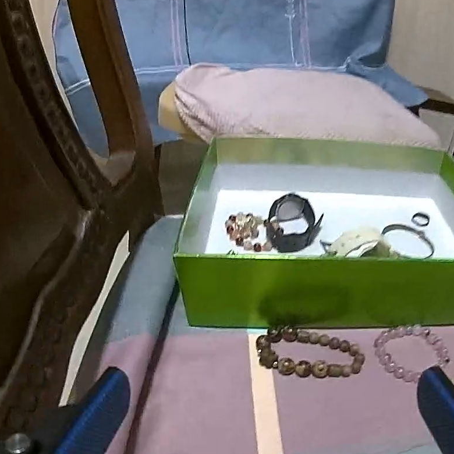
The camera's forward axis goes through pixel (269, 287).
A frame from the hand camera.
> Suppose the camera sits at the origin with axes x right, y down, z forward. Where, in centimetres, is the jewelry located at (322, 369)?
(3.4, 7.0, 23.7)
